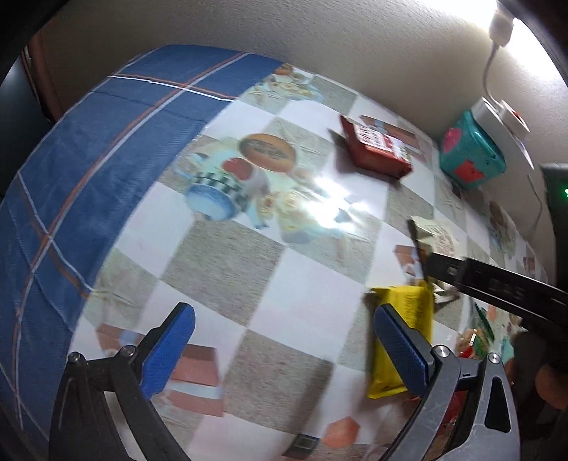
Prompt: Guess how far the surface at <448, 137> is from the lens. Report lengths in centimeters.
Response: It's roughly 21.3 centimeters from the lens.

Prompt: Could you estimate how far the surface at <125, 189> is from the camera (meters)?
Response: Around 0.140 meters.

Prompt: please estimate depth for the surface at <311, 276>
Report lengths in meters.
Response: About 0.146 meters from the camera.

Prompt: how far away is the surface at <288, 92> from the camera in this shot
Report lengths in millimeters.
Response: It's about 213 millimeters away.

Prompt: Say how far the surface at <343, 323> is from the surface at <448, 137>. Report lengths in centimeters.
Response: I get 29.0 centimeters.

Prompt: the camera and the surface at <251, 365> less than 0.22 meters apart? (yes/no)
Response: yes

